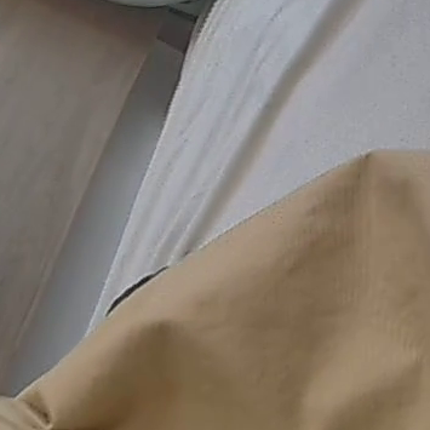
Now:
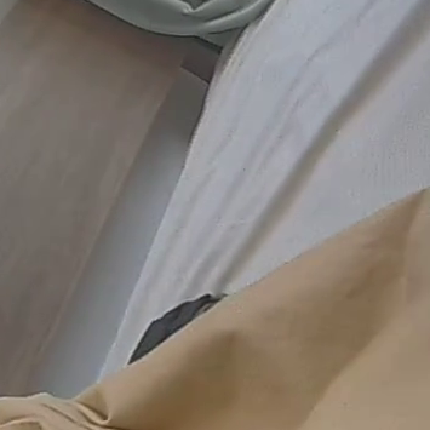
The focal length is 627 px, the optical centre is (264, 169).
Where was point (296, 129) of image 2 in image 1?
[258, 90]
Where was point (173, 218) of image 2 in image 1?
[149, 194]
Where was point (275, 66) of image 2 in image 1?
[244, 30]
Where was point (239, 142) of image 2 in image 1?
[208, 111]
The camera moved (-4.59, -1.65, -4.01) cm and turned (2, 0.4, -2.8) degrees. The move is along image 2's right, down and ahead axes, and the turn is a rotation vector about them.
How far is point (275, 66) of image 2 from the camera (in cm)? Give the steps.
Same point in image 1: (244, 30)
Lens distortion: small
Corrected for the turn = (244, 30) rotated by (-2, -0.4, 2.8) degrees = (246, 52)
Disparity in x = 246 - 275 = -29 px
Pixels from centre = 246 - 264 = -18 px
Depth = (focal length * move right - pixels from centre * move ahead) / disparity = (627 * (-4.59) - (-18) * (-4.01)) / (-29) = (-2877.93 - 72.18) / (-29) = -2950.11 / (-29) = 101.7 cm
